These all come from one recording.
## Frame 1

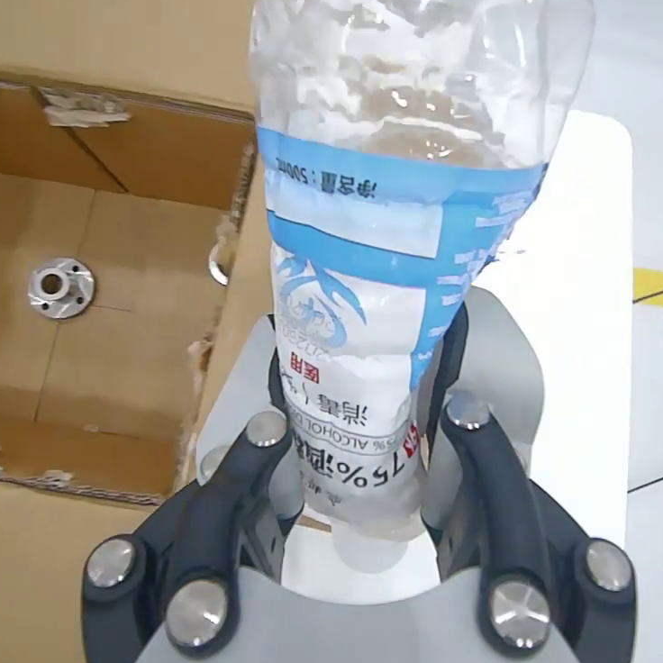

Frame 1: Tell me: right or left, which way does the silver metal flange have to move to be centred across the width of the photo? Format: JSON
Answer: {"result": "right"}
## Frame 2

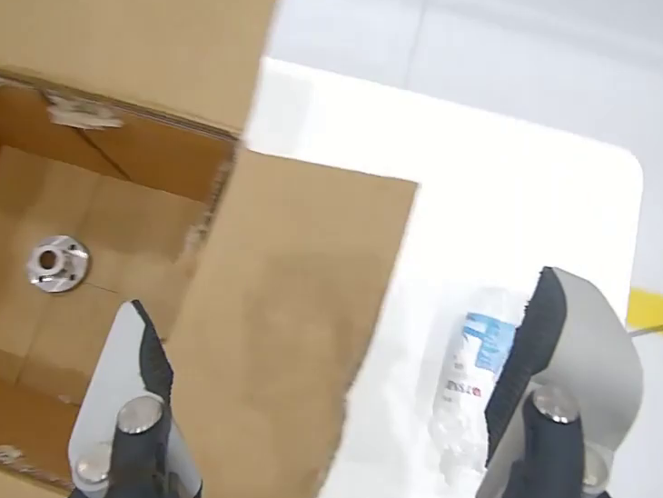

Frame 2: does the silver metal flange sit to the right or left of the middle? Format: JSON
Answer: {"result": "left"}
